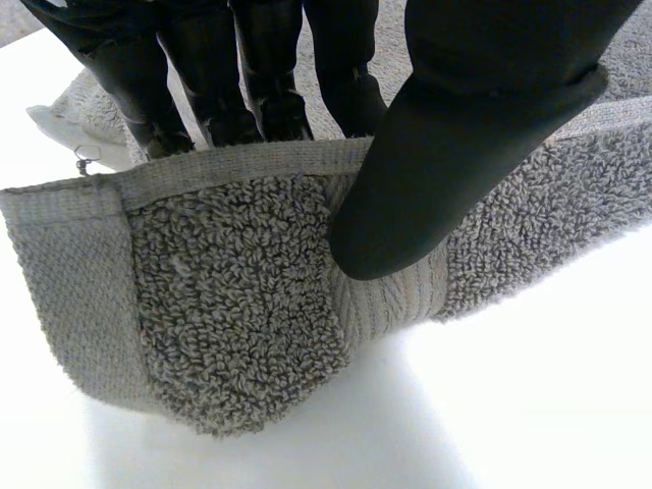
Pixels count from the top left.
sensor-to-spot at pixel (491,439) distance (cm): 22.7
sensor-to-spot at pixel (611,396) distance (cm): 23.5
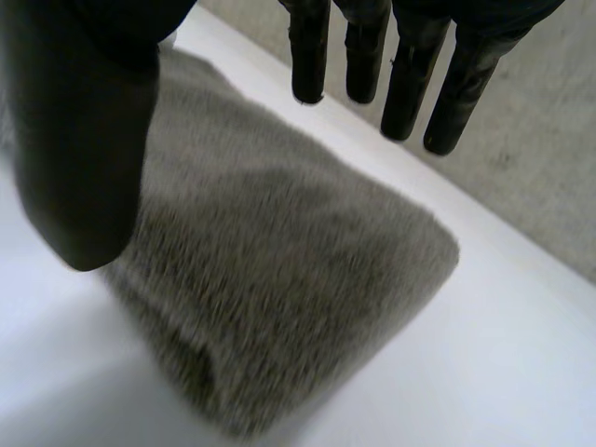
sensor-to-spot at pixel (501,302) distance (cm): 41.6
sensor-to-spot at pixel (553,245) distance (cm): 53.8
